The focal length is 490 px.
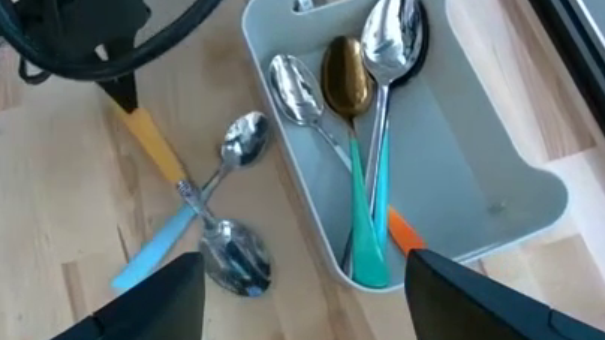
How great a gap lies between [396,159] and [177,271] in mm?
284

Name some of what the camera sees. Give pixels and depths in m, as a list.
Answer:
- blue-handled spoon (154, 249): 0.331 m
- grey utensil tray (451, 153): 0.360 m

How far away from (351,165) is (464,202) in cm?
8.4

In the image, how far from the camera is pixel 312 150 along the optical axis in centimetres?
35.7

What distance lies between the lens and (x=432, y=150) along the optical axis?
0.362 meters

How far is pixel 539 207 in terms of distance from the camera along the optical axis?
297 mm

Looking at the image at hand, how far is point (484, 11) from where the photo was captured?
1.344ft

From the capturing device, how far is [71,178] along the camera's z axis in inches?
13.50

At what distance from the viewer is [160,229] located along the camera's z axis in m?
0.335

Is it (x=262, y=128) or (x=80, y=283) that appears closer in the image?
(x=80, y=283)

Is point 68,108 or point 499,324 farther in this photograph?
point 68,108

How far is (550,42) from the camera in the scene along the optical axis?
403 millimetres

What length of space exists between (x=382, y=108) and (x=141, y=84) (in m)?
0.181

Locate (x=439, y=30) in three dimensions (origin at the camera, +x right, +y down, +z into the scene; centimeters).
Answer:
(9.3, -9.5, 34.7)

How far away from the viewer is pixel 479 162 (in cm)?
34.4

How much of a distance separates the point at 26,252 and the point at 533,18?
425 mm

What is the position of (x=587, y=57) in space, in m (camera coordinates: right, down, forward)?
(0.212, -0.083, 0.381)

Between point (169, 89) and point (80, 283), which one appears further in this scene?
point (169, 89)
